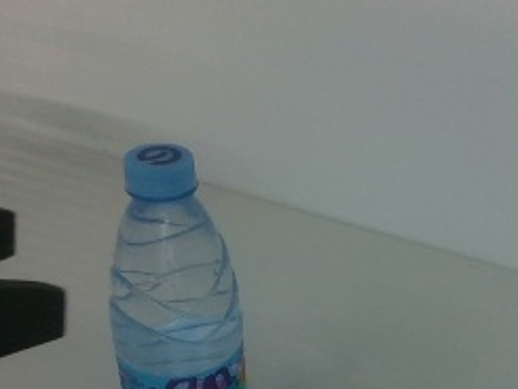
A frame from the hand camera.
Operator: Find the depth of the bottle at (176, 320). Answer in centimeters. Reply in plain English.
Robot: In camera coordinates, the bottle at (176, 320) has a depth of 45.4 centimeters.
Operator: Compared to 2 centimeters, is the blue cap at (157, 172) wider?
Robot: yes
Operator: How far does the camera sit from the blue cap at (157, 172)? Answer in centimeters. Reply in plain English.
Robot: In camera coordinates, the blue cap at (157, 172) has a depth of 42.4 centimeters.
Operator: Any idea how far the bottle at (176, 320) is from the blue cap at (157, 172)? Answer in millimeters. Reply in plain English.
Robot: The estimated distance from the blue cap at (157, 172) to the bottle at (176, 320) is 72 millimeters.
